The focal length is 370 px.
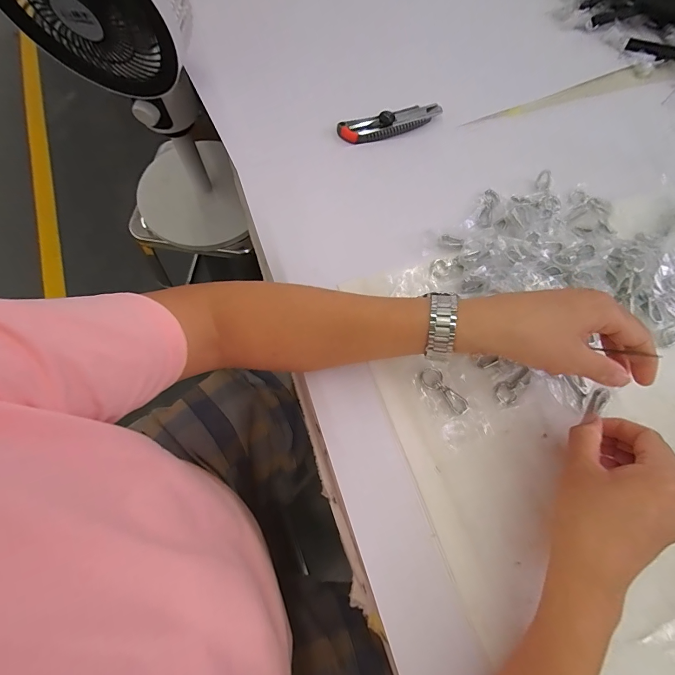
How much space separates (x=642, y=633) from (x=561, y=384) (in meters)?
0.218

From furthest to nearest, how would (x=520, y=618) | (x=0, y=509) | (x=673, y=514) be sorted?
1. (x=520, y=618)
2. (x=673, y=514)
3. (x=0, y=509)

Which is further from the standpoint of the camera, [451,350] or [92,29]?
[92,29]

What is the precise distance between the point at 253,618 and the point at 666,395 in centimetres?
47.3

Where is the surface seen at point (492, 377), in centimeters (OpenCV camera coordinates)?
(16.2, 4.2, 38.7)

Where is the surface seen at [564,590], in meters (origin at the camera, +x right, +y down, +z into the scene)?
(0.165, 0.184, 0.268)

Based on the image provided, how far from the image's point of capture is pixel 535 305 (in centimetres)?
29.4

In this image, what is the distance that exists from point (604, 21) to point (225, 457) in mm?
891

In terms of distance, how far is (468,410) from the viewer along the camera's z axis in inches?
14.66

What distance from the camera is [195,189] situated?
0.816m

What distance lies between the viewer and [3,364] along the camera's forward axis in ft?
0.615

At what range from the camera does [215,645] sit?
0.249m

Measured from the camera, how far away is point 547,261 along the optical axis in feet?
1.394

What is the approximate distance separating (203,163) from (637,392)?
2.987ft

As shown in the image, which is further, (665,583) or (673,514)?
(665,583)

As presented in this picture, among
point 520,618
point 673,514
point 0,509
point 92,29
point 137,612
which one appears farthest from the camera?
point 92,29

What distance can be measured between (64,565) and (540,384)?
15.90 inches

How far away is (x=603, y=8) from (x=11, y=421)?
93.6 cm

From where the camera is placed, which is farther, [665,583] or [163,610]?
[665,583]

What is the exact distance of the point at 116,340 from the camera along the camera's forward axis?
25.1cm

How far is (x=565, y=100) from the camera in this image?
53.8 centimetres

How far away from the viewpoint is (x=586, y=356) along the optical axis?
29.7cm

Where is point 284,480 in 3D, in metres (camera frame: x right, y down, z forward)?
(-0.083, 0.222, 0.572)
